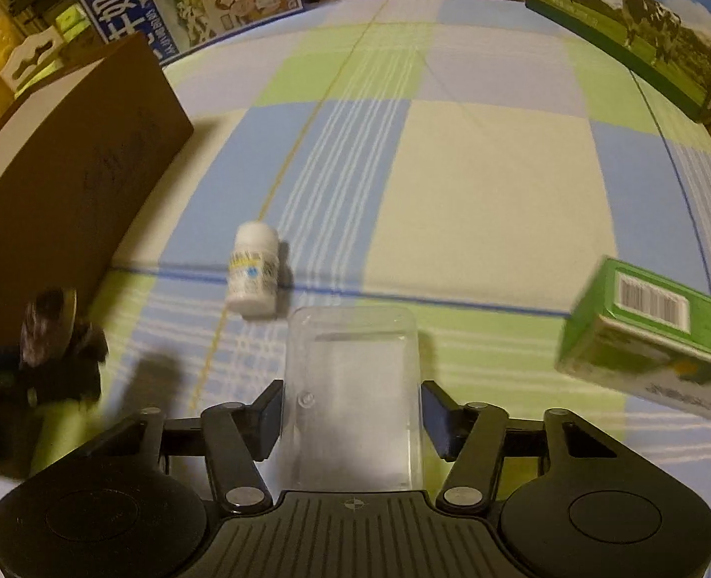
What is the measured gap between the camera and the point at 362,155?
0.794 ft

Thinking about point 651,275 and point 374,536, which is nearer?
point 374,536

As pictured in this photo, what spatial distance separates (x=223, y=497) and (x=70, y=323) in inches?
4.95

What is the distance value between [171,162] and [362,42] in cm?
22.7

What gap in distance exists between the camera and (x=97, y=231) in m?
0.22

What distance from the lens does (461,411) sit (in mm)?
97

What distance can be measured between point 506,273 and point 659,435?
0.12 meters

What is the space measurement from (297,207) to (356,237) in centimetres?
4.7

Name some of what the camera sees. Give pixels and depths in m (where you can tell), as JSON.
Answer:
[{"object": "clear plastic case", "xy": [351, 383]}, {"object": "green carton", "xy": [662, 338], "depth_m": 0.103}, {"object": "white pill bottle", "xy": [253, 268], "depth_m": 0.186}]

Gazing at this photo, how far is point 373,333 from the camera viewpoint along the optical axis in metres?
0.14

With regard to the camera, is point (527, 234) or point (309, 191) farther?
point (309, 191)

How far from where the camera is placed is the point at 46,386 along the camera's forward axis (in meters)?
0.12

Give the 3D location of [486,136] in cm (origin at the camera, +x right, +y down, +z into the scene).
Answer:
(9.1, -10.7, 23.3)

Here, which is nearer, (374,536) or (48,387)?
(374,536)

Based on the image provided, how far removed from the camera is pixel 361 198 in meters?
0.22

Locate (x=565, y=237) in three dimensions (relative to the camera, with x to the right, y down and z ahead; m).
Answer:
(0.120, -0.030, 0.188)

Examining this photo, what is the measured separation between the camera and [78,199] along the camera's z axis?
20.0cm

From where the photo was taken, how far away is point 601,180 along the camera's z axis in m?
0.20
